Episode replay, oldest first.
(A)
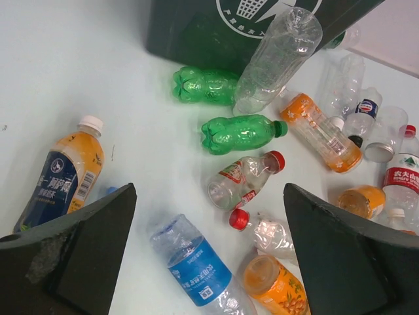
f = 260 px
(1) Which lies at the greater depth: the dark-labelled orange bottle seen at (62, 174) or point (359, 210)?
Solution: point (359, 210)
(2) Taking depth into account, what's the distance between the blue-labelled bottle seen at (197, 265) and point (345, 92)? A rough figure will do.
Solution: 46 cm
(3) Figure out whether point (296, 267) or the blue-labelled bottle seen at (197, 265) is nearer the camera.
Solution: the blue-labelled bottle seen at (197, 265)
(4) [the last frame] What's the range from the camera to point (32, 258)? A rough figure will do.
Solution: 7 cm
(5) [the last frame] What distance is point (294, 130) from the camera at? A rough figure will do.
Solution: 53 cm
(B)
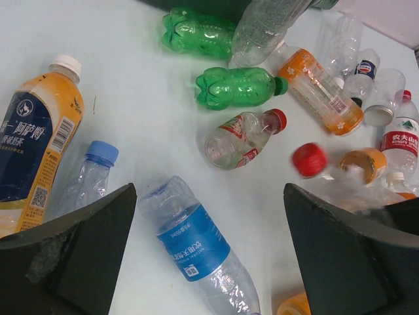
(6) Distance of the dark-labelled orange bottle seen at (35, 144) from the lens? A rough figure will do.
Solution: 23 cm
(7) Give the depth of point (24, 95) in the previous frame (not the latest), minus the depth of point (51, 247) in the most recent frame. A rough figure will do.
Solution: 28 cm
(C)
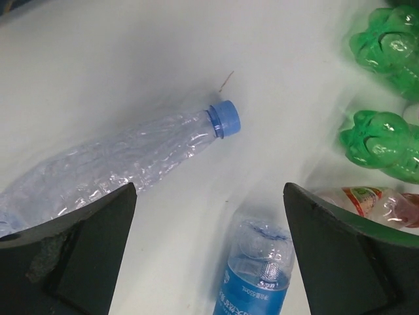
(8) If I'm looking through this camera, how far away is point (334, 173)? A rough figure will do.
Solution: 30 cm
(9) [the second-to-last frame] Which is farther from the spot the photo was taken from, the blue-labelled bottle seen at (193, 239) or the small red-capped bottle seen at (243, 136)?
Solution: the small red-capped bottle
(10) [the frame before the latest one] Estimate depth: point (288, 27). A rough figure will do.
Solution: 33 cm
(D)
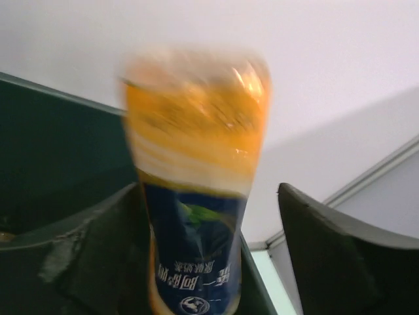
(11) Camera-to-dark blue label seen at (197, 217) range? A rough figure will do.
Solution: 12 cm
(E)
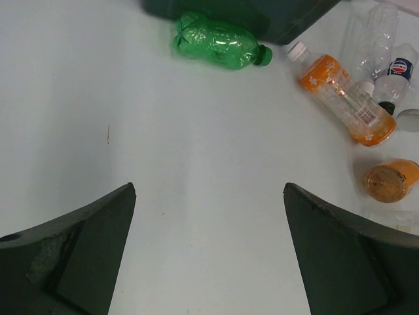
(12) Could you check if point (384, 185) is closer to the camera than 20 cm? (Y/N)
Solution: N
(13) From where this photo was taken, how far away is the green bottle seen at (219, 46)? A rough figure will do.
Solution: 36 cm
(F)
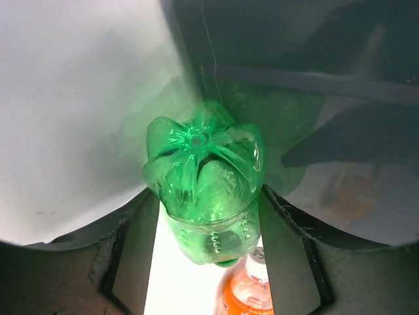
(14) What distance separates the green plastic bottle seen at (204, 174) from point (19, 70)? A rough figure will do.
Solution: 8 cm
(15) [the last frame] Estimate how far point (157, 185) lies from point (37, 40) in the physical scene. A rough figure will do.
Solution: 7 cm
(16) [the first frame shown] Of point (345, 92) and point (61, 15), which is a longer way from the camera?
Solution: point (345, 92)
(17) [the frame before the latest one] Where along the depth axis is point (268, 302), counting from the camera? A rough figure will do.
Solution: 35 cm
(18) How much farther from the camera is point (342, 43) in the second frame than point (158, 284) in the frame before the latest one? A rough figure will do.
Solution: 23 cm
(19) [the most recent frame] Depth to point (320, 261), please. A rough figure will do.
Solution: 6 cm
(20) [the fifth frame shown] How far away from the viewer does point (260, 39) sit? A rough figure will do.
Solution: 42 cm
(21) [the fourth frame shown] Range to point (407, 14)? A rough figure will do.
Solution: 34 cm
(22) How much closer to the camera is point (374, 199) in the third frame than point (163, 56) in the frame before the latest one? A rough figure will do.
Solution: 12 cm
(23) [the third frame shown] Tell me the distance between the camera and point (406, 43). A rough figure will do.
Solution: 23 cm
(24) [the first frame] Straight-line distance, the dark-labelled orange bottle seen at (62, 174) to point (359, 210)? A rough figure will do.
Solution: 47 cm
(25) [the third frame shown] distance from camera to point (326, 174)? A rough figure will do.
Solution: 30 cm
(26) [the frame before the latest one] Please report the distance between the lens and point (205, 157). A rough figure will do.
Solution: 36 cm
